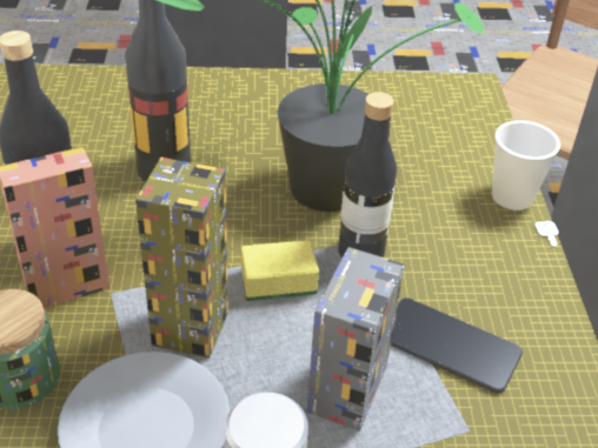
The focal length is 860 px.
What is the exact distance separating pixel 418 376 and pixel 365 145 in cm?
26.5

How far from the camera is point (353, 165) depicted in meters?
0.986

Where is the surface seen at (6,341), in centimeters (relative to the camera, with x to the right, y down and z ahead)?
(-28.2, 11.3, 83.5)

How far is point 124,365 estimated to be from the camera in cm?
92.7

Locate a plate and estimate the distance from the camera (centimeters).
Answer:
(144, 423), 88.8 centimeters

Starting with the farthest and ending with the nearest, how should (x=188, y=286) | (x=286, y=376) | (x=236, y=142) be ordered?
1. (x=236, y=142)
2. (x=286, y=376)
3. (x=188, y=286)

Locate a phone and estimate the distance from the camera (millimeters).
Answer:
(454, 346), 975 millimeters

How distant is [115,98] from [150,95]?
0.886 ft

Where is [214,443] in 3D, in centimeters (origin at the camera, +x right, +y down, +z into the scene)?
(-8.3, 21.8, 85.9)

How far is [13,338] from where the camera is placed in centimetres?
83.8

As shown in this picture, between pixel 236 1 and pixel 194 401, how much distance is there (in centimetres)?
172.2

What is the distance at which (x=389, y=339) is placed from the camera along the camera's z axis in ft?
2.977

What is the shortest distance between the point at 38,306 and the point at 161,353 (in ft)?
0.473

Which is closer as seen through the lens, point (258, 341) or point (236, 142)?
point (258, 341)

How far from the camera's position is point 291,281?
1.012 m

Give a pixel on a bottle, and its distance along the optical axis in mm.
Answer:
(370, 182), 982 mm

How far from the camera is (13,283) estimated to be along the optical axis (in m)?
1.031

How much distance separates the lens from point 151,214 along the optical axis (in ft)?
2.724

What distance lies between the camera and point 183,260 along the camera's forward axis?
0.862 m
